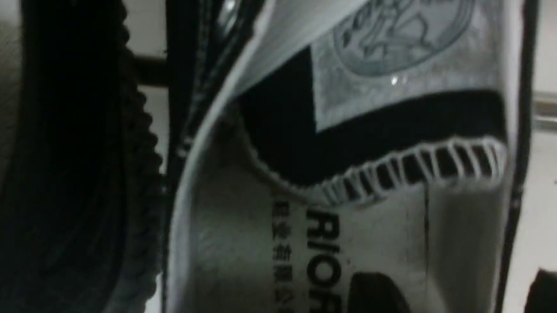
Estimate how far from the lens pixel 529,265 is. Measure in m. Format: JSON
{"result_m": 0.245}
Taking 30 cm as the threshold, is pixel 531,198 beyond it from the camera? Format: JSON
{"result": false}
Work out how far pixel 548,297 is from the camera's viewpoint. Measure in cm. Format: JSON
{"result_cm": 11.0}
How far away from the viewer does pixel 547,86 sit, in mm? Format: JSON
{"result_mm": 256}
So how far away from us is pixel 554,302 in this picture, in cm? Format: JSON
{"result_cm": 10.8}
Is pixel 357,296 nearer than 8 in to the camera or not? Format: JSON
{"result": true}
